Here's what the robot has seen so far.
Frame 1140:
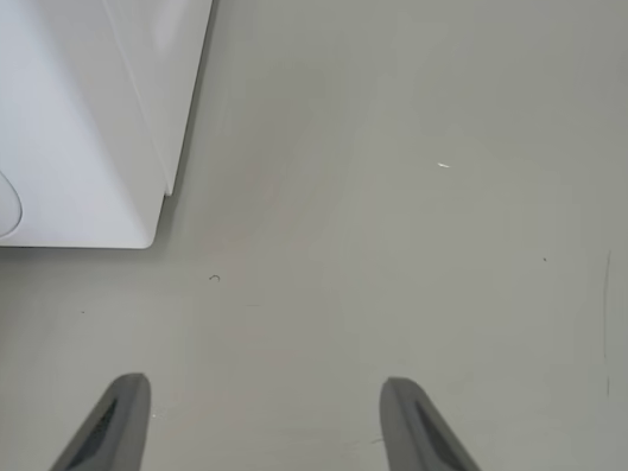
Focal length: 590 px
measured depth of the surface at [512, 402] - 27.3 cm
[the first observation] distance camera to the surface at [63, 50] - 19.7 cm
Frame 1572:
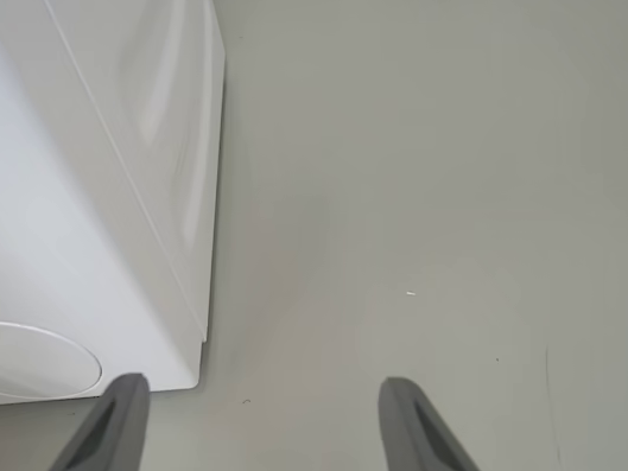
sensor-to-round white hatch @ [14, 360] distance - 34.1 cm
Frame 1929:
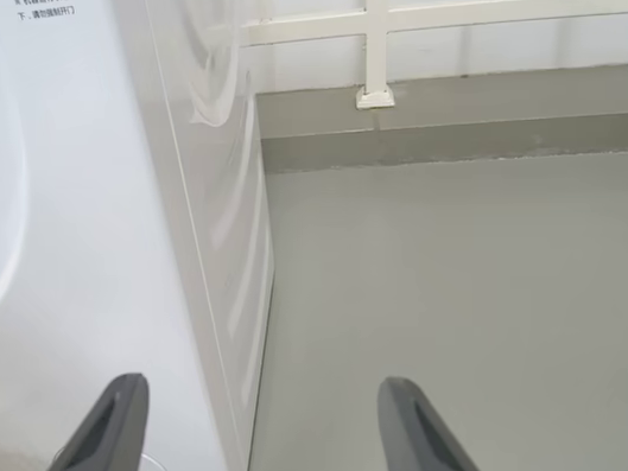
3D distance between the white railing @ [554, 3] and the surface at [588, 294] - 53.7 cm
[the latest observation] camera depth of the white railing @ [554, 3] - 103.4 cm
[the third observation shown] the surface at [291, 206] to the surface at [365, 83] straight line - 33.6 cm
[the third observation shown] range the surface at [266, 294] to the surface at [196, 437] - 28.4 cm
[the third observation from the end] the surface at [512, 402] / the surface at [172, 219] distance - 20.3 cm
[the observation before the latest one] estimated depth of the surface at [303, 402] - 39.4 cm
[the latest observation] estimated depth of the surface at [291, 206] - 98.8 cm
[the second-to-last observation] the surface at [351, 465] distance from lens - 36.3 cm
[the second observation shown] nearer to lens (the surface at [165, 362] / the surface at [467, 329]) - the surface at [165, 362]
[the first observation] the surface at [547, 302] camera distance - 29.9 cm
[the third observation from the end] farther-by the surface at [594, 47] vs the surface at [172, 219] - 5.7 cm
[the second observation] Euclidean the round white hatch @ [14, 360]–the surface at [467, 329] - 30.4 cm
